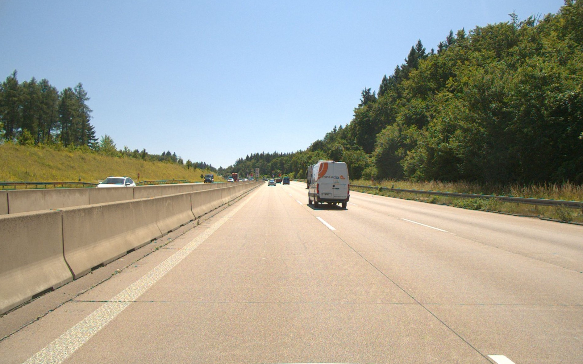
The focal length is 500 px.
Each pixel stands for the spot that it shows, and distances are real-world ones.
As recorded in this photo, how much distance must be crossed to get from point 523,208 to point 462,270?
19.2 meters

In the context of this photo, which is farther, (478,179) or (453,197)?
(478,179)

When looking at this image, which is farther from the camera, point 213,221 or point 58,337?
point 213,221

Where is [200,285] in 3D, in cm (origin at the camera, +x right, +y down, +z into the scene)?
(-140, 152, 770)

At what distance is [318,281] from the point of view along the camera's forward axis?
8015 mm

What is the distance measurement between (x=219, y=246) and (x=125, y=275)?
156 inches

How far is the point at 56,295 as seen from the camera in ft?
22.0

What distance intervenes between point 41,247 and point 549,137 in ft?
105

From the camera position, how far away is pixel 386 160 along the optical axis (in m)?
75.9

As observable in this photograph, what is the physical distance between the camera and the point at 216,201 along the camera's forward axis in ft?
92.3

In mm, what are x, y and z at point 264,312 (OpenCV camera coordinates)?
(-332, 1510, 6050)

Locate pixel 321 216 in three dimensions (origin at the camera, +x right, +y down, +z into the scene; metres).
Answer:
(1.38, 1.52, 22.88)

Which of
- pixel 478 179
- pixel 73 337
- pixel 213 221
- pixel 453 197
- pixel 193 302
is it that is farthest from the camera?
pixel 478 179

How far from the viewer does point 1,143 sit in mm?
65929

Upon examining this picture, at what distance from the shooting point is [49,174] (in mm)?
64370

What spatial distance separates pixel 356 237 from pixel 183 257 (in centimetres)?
590

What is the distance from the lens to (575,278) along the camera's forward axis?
8.62 m

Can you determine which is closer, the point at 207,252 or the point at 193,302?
the point at 193,302

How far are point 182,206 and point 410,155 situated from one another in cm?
5332

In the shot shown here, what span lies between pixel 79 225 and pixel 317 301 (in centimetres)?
408

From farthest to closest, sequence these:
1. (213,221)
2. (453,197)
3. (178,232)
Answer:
1. (453,197)
2. (213,221)
3. (178,232)

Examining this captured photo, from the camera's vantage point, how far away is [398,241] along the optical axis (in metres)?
13.7

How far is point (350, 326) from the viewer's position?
5525 millimetres
